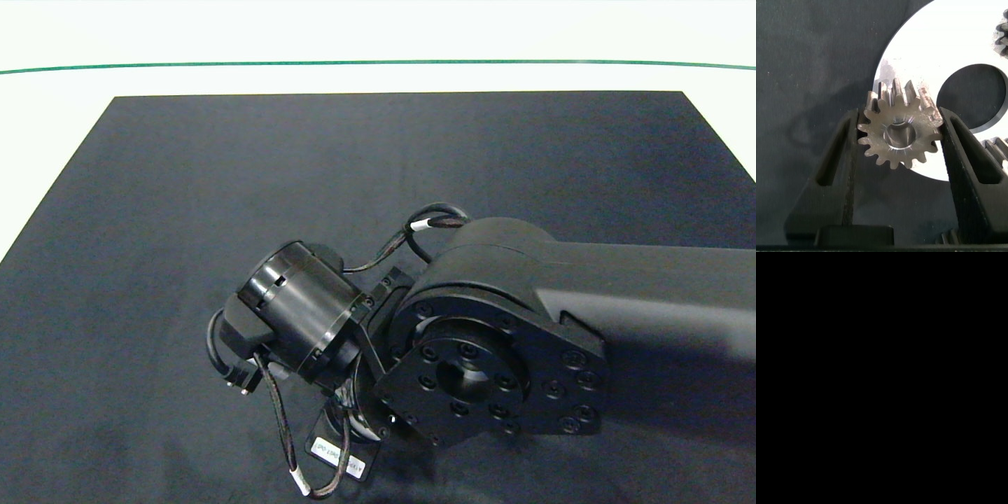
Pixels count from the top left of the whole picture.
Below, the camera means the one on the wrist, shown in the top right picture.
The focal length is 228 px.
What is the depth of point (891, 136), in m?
0.113
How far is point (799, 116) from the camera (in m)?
0.168
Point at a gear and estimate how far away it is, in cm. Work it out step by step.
Pixel: (899, 133)
Opposite edges: (864, 113), (941, 138)
Apparent size = √((941 − 864)² + (138 − 113)²) = 81 px
Real size ≈ 3.8 cm
Depth = focal length × real size ÷ apparent size = 228 × 3.8 ÷ 81 = 10.7 cm
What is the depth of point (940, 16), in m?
0.131
